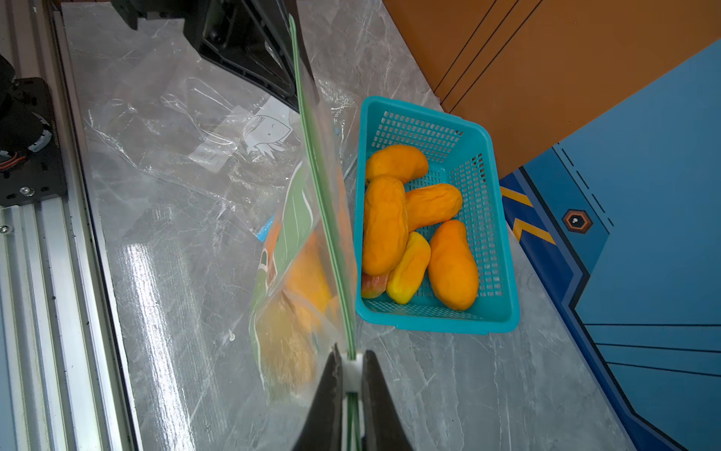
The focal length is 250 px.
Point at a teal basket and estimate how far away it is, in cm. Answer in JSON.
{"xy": [454, 141], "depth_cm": 51.3}
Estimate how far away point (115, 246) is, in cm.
36.2
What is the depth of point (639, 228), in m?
0.402
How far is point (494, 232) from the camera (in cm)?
42.9
